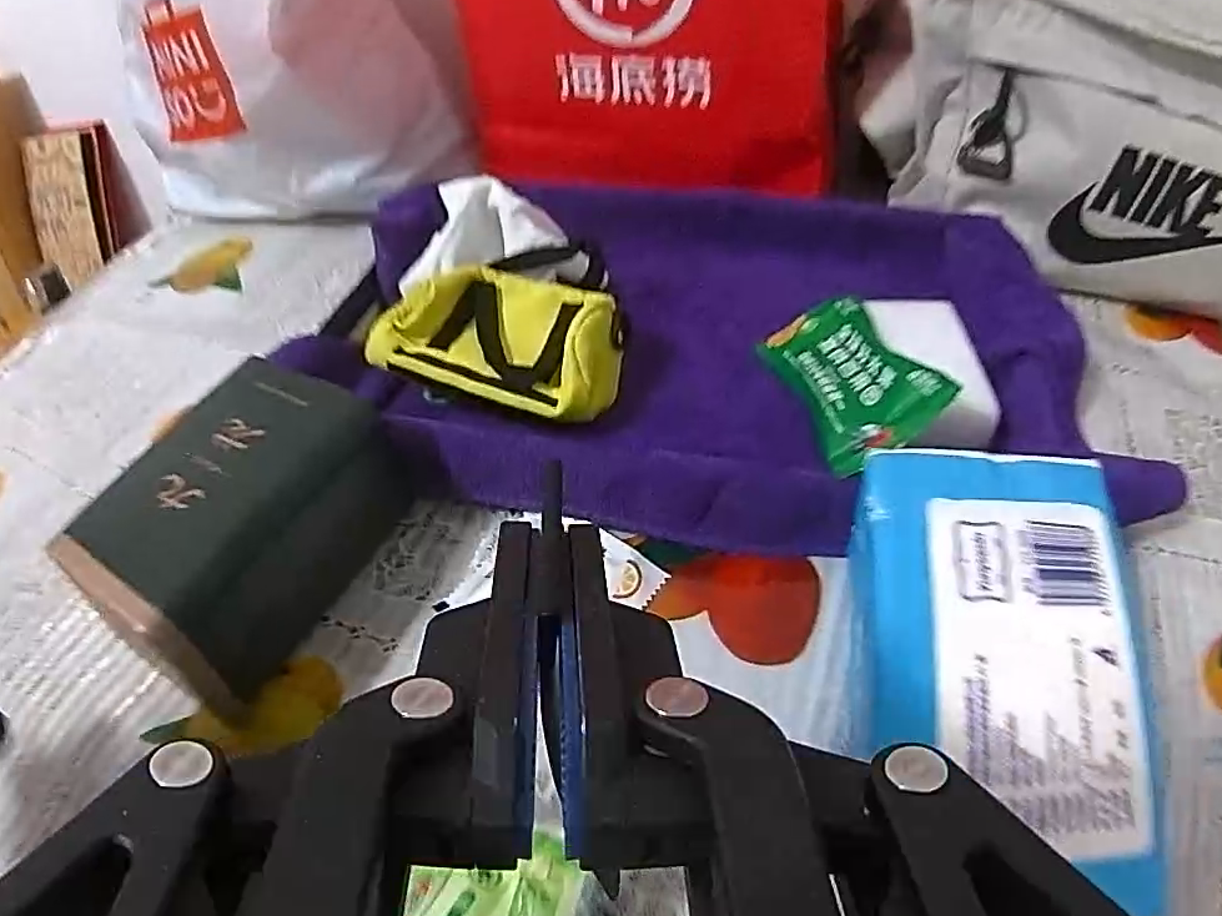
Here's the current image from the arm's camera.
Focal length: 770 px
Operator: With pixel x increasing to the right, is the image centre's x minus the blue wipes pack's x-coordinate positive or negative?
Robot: negative
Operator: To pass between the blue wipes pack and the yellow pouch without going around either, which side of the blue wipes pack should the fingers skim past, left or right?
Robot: left
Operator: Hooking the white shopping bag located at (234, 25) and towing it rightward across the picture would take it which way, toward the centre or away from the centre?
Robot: toward the centre
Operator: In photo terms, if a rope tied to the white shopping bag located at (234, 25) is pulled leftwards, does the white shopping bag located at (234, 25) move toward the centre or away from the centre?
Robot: away from the centre
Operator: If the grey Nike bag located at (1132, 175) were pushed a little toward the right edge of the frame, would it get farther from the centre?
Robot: yes
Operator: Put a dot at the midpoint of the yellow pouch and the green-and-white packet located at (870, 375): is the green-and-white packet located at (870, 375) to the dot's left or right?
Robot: right
